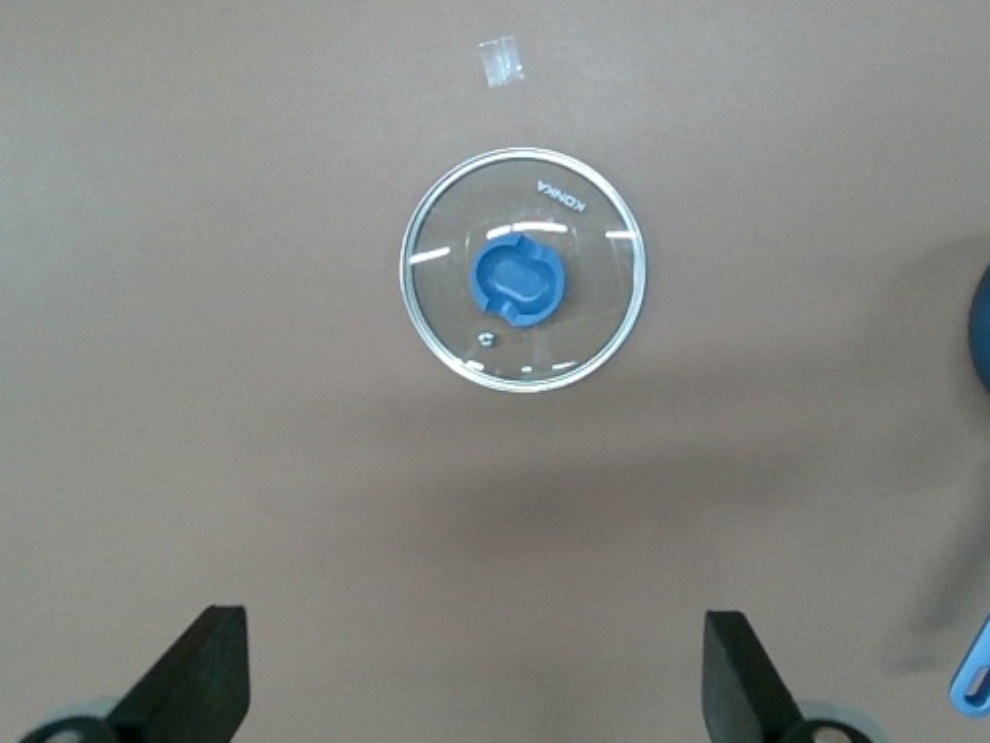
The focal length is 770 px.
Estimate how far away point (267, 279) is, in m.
0.553
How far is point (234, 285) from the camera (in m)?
0.555
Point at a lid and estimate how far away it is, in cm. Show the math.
Position in the image: (524, 253)
Endpoints: (401, 270), (644, 270)
Apparent size = 644 - 401 = 243 px
Physical size ≈ 16.9 cm
Depth = focal length * physical size / apparent size = 770 * 16.9 / 243 = 53.6 cm
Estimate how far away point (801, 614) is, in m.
0.575
